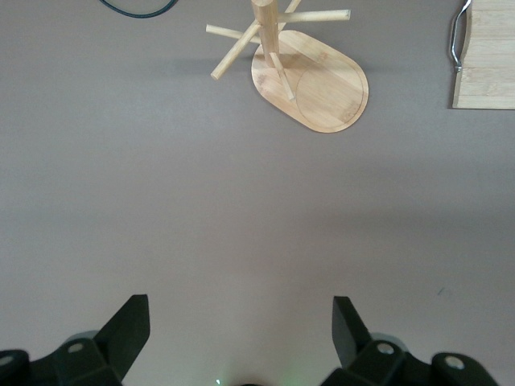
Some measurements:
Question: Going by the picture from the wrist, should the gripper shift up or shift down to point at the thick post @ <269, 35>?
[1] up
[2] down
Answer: 1

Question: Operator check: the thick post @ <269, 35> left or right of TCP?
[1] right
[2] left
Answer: 1

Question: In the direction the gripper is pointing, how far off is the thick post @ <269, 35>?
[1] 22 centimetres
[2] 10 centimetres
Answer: 1

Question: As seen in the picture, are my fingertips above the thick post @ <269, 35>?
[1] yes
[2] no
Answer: 2

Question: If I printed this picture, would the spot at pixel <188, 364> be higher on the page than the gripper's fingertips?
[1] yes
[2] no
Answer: 2

